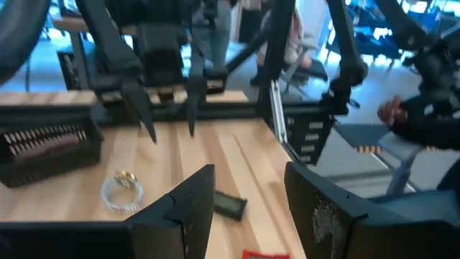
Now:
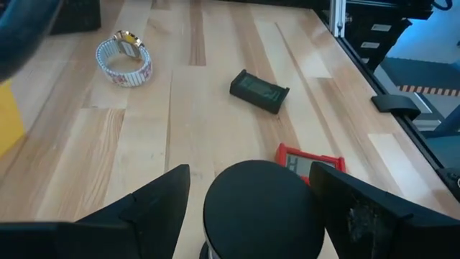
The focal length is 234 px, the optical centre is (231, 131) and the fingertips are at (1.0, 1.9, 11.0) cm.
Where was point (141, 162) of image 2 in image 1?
out of view
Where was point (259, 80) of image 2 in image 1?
[225, 195]
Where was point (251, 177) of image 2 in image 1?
out of view
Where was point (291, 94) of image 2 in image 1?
[250, 202]
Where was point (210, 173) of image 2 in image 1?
out of view
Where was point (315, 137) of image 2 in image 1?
[270, 238]
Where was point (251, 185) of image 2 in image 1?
out of view
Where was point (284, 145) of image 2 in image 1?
[247, 250]
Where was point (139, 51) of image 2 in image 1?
[134, 185]
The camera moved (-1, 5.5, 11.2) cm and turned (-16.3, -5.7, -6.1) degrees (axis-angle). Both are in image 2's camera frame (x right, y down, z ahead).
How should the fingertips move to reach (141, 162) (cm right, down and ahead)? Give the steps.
Same point in image 1: out of view, so can't triangulate
Depth by eye: about 20.6 cm
Right of the camera = (x - centre x) * depth / focal length = (141 - 231) * 20.6 / 234 = -7.9 cm
Down from the camera = (y - centre y) * depth / focal length = (162 - 131) * 20.6 / 234 = 2.7 cm
From the fingertips = (right, down, depth) - fingertips = (-7.9, 2.7, 20.6) - (1.0, 1.9, 11.0) = (-8.9, 0.8, 9.6) cm
Is that point where the fingertips would close? no
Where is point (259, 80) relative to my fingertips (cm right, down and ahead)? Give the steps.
Same point in image 1: (225, 195)
Lens distortion: small
Corrected for the turn = (225, 195) rotated by (16.3, 5.7, 6.1) degrees = (245, 127)
Disparity in y = 127 - 80 = 47 px
Pixels from centre = 127 - 131 = -4 px
Depth = (focal length * move down - pixels from centre * move ahead) / disparity = (234 * 5.5 - (-4) * 11.2) / 47 = (1287 - (-44.8)) / 47 = 1331.8 / 47 = 28.3 cm
Right of the camera = (x - centre x) * depth / focal length = (259 - 231) * 28.3 / 234 = 3.4 cm
Down from the camera = (y - centre y) * depth / focal length = (80 - 131) * 28.3 / 234 = -6.2 cm
From the fingertips = (right, down, depth) - fingertips = (3.4, -6.2, 28.3) - (1.0, 1.9, 11.0) = (2.4, -8.1, 17.3) cm
Is that point where the fingertips would close? no
